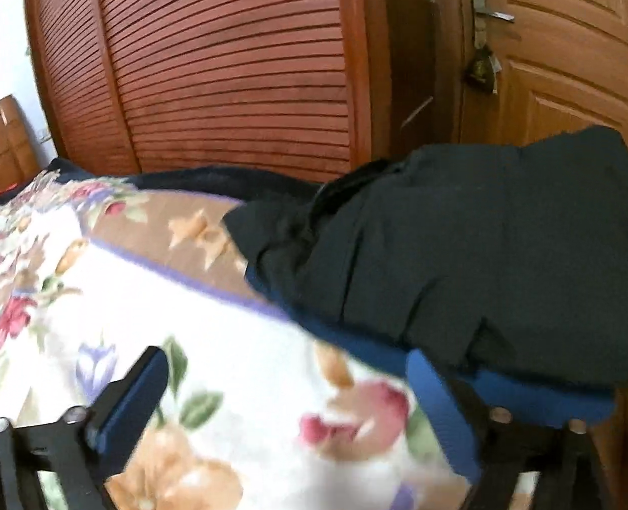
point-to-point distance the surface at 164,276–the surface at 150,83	48.3 cm
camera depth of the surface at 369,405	22.4 cm
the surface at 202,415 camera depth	23.5 cm
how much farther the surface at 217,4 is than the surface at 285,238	15.4 cm
